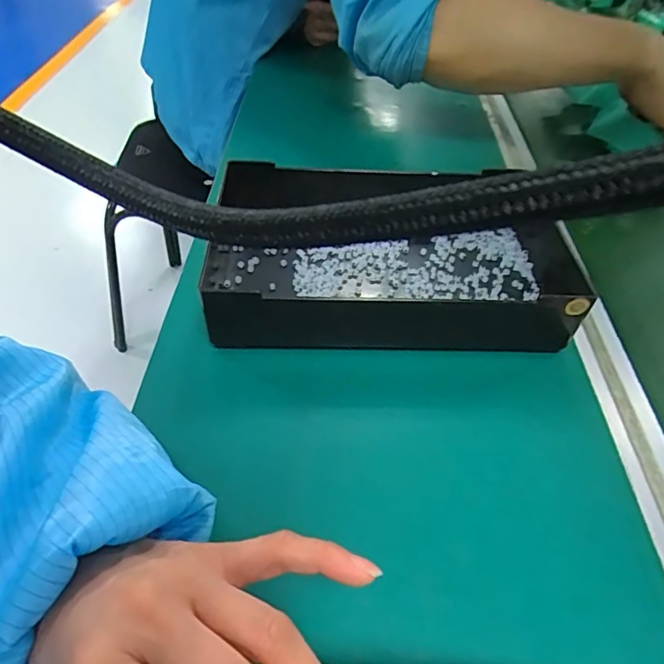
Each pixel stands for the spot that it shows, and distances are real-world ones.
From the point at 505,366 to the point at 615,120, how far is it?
37.3 centimetres

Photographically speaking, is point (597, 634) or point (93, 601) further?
point (597, 634)

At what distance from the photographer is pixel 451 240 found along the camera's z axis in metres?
0.429

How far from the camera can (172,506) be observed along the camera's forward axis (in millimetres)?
227

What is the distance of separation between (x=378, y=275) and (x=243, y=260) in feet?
0.357

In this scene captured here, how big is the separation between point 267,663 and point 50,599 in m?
0.085

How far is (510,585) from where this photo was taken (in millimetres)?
250

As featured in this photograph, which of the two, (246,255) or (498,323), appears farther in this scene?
(246,255)

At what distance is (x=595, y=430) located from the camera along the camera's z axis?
317 mm

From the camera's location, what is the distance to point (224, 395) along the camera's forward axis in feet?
1.075

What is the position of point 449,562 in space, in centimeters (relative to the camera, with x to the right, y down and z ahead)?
(6.1, 11.9, 25.8)

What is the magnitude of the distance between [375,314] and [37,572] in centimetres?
22.4

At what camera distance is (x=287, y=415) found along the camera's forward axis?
320 millimetres

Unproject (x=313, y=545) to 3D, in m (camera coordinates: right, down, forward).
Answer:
(-0.007, 0.085, 0.200)

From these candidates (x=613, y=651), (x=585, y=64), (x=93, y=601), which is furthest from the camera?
(x=585, y=64)

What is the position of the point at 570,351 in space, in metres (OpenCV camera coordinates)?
(0.170, 0.014, 0.358)

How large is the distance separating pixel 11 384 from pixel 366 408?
21.0 centimetres

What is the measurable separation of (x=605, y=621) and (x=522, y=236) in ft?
0.996

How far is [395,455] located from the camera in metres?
0.302

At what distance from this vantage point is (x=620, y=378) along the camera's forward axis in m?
0.350

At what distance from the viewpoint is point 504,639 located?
23.0cm

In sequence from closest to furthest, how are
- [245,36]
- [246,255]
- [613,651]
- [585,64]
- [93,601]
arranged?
[93,601], [613,651], [246,255], [585,64], [245,36]

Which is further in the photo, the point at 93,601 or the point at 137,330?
the point at 137,330
